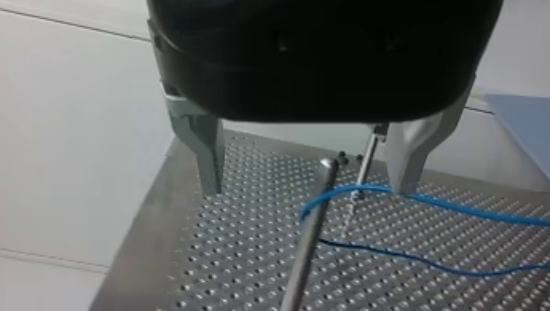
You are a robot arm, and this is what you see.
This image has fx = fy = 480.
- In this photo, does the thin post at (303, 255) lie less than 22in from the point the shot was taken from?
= yes
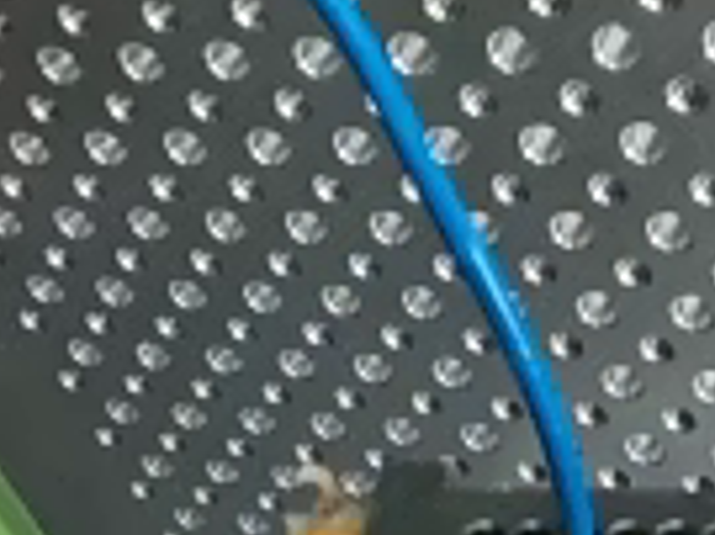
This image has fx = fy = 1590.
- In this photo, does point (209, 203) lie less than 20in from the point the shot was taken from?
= yes
